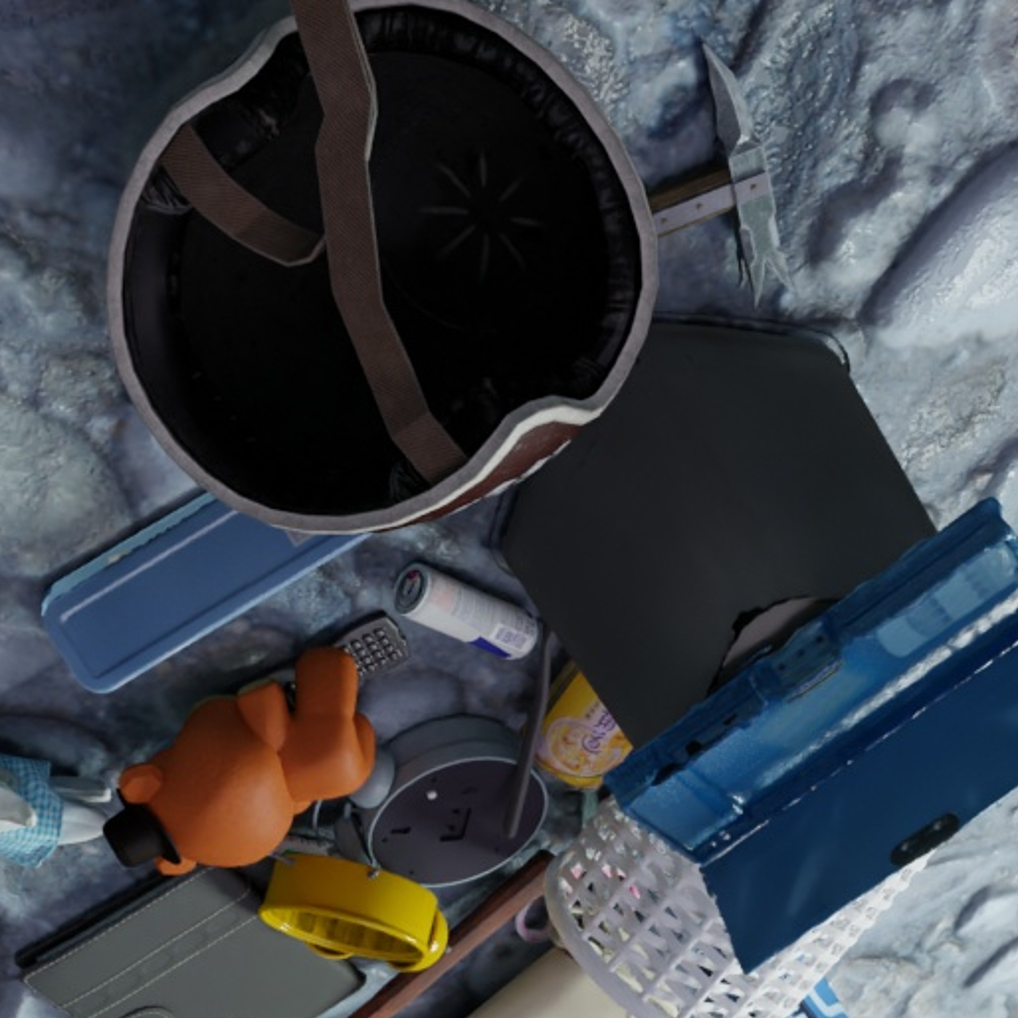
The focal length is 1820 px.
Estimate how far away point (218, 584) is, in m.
0.978
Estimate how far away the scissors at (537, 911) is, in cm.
130.5
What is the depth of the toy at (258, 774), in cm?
107.1
